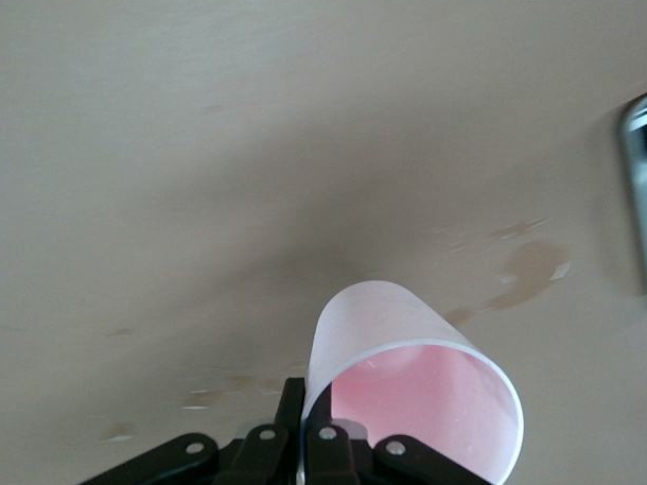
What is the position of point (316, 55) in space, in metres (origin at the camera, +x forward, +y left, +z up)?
(0.265, 0.004, 0.120)

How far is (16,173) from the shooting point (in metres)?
0.266

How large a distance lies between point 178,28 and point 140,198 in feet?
0.364

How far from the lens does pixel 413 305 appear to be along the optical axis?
0.620 feet

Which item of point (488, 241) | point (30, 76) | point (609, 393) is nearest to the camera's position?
point (30, 76)

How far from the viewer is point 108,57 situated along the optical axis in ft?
0.824

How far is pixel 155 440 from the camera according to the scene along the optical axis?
0.348m

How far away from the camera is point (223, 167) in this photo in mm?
281

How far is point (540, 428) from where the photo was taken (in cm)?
40.1

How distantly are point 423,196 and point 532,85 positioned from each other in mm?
109

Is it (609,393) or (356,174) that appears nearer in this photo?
(356,174)

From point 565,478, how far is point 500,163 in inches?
14.19

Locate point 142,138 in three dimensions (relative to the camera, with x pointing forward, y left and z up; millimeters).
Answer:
(268, 117, 67)

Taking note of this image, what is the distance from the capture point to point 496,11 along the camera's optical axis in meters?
0.270

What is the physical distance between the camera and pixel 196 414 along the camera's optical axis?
1.129ft

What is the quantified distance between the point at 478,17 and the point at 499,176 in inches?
4.36

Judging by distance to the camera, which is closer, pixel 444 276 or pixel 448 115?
pixel 448 115

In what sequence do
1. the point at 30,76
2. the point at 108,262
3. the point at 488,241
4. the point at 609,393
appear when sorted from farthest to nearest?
the point at 609,393 > the point at 488,241 > the point at 108,262 > the point at 30,76

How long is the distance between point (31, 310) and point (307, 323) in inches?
7.88

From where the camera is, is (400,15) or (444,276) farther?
(444,276)

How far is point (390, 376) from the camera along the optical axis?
22.6 centimetres

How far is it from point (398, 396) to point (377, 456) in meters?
0.111

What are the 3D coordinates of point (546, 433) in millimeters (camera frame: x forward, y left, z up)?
(405, -226, -193)
